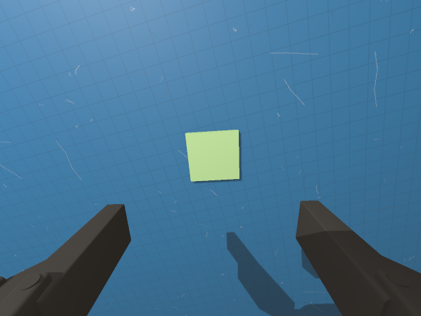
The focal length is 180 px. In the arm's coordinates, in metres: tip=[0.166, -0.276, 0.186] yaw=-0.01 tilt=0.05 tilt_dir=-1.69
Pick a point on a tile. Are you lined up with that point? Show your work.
Tile: pixel (213, 154)
Spot straight below the gripper: (213, 156)
Error right in the picture: about 0.000 m
Error up in the picture: about 0.002 m
Picture right, in the arm's axes = (cos(yaw), sin(yaw)) = (cos(-0.01), sin(-0.01)) = (1.000, -0.010)
Picture up, in the arm's axes = (-sin(yaw), cos(yaw)) = (0.010, 1.000)
Move = error right * picture right + error up * picture up = 0.000 * (1.000, -0.010) + 0.002 * (0.010, 1.000) = (0.000, 0.002) m
New position = tip + move = (0.166, -0.276) + (0.000, 0.002) = (0.166, -0.274) m
Distance to move = sqrt(0.000^2 + 0.002^2) = 0.002 m
Lined up (within 0.02 m)? 0.002 < 0.02, so yes
